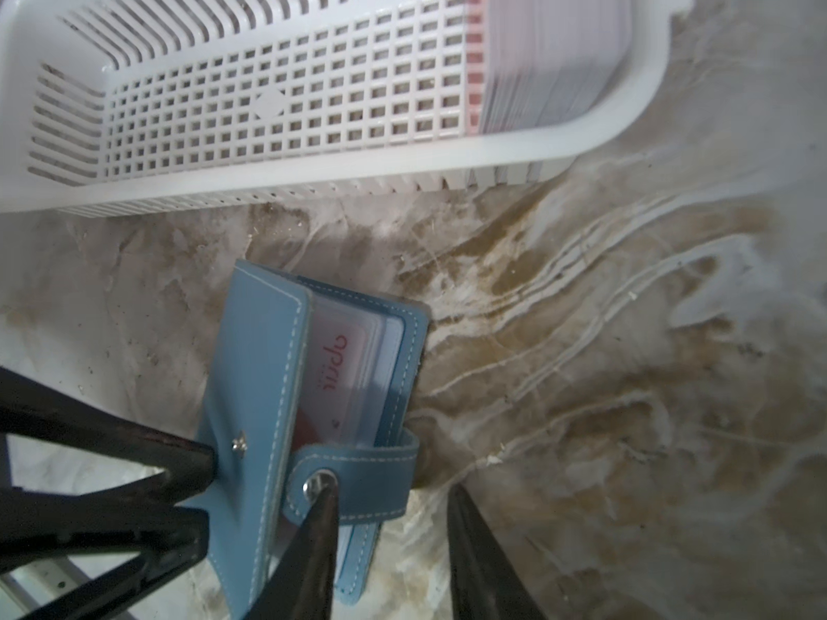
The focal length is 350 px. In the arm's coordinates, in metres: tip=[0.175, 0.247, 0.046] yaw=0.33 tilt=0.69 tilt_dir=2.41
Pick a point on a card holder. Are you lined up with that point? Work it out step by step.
Card holder: at (260, 350)
Going straight down, the gripper lands at: (414, 478)
Gap right in the image ≈ -0.041 m
Gap up in the image ≈ 0.040 m
Image right, in the arm's axes = (cos(yaw), sin(yaw)) = (cos(0.33), sin(0.33)) = (0.946, 0.324)
Image up, in the arm's axes = (-sin(yaw), cos(yaw)) = (-0.324, 0.946)
Move = gap right * image right + gap up * image up = -0.041 * (0.946, 0.324) + 0.040 * (-0.324, 0.946) = (-0.052, 0.025) m
Goal = tip + move = (0.175, 0.247) + (-0.052, 0.025) = (0.123, 0.272) m
Distance to move = sqrt((-0.052)^2 + 0.025^2) = 0.058 m
Lined up (within 0.02 m)? 0.058 >= 0.02, so no
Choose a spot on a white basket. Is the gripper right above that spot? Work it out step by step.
White basket: at (153, 104)
Going straight down, the gripper lands at: (414, 478)
Gap right in the image ≈ -0.144 m
Gap up in the image ≈ 0.161 m
Image right, in the arm's axes = (cos(yaw), sin(yaw)) = (cos(0.33), sin(0.33)) = (0.946, 0.324)
Image up, in the arm's axes = (-sin(yaw), cos(yaw)) = (-0.324, 0.946)
Move = gap right * image right + gap up * image up = -0.144 * (0.946, 0.324) + 0.161 * (-0.324, 0.946) = (-0.188, 0.106) m
Goal = tip + move = (0.175, 0.247) + (-0.188, 0.106) = (-0.013, 0.353) m
Distance to move = sqrt((-0.188)^2 + 0.106^2) = 0.216 m
Lined up (within 0.02 m)? 0.216 >= 0.02, so no
